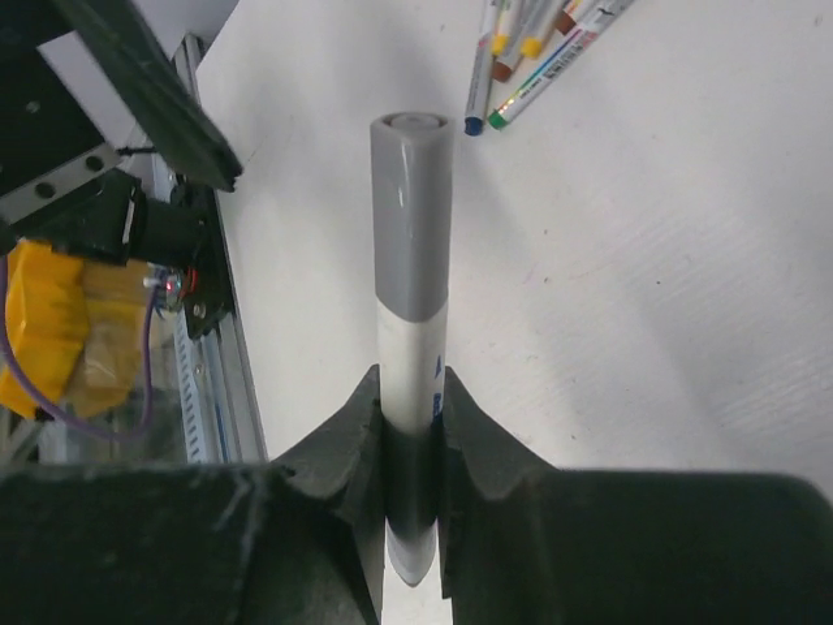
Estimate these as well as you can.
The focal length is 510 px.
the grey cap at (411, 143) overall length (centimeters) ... 3.3
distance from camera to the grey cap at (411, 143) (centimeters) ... 6.9
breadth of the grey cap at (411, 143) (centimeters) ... 1.2
